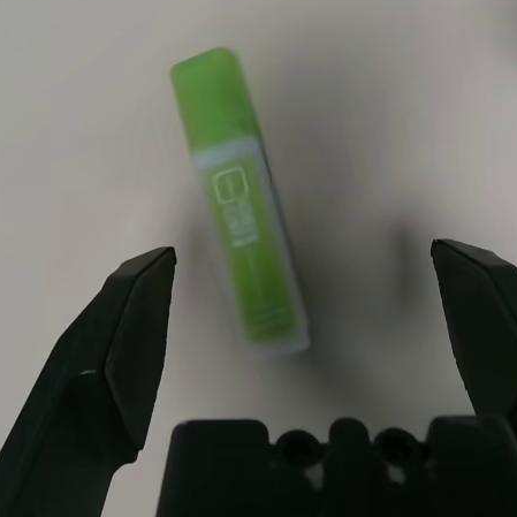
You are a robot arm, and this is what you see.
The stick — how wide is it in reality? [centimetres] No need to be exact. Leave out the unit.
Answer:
2
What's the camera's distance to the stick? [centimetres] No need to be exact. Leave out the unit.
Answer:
16
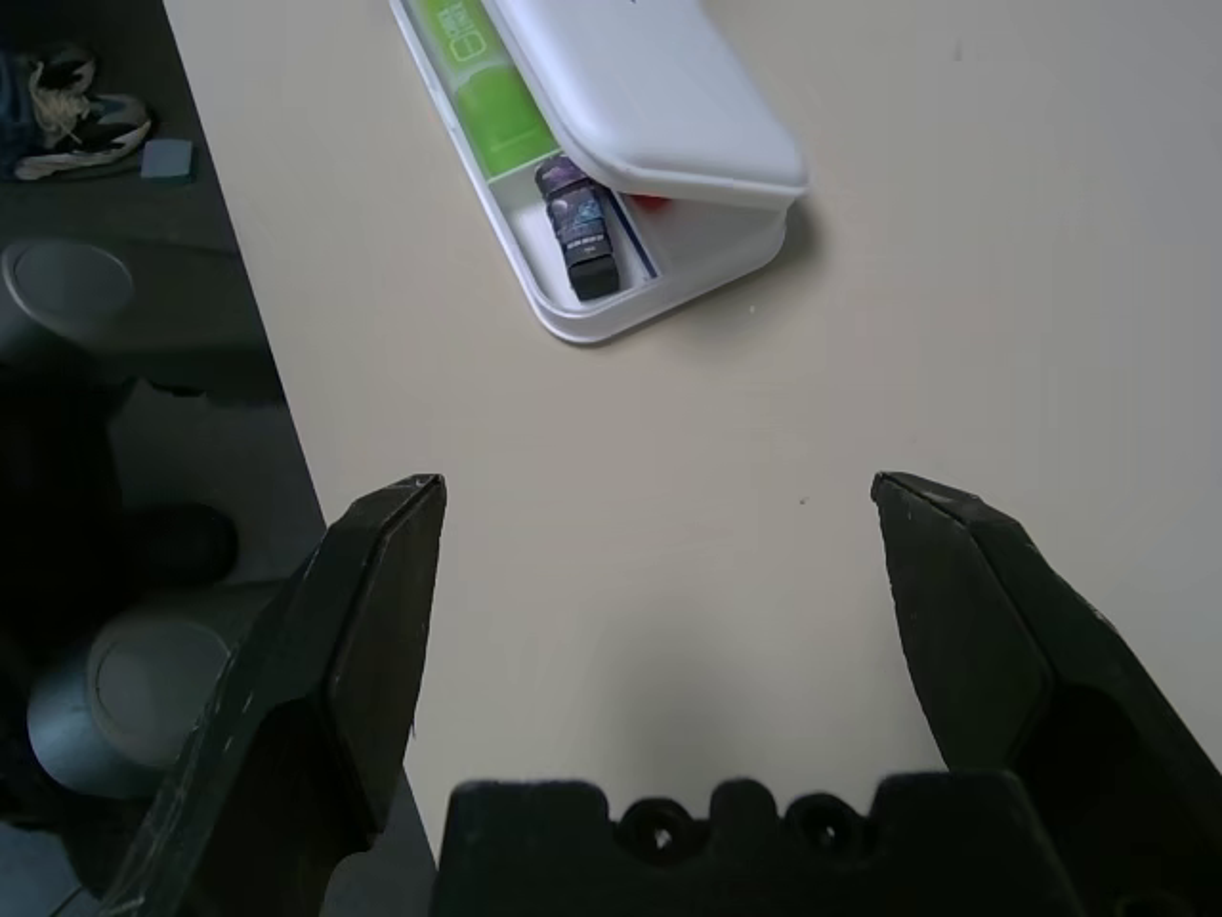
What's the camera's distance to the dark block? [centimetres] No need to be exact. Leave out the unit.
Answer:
24
